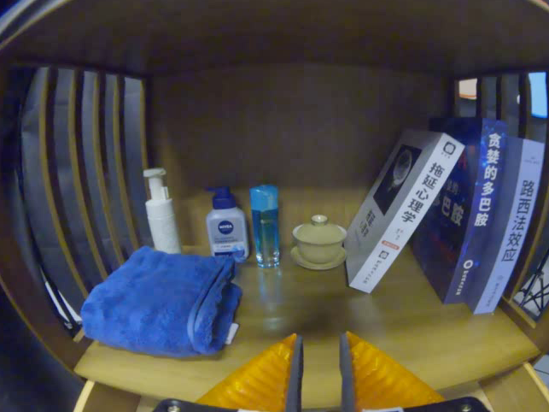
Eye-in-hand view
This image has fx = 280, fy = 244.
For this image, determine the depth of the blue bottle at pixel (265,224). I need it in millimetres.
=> approx. 400 millimetres
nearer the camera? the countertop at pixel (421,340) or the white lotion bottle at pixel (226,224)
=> the countertop
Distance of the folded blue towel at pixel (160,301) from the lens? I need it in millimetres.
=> approx. 254 millimetres
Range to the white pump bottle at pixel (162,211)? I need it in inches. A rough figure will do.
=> approx. 16 inches
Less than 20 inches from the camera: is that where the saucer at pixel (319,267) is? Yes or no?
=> yes
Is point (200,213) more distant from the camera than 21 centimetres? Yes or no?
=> yes
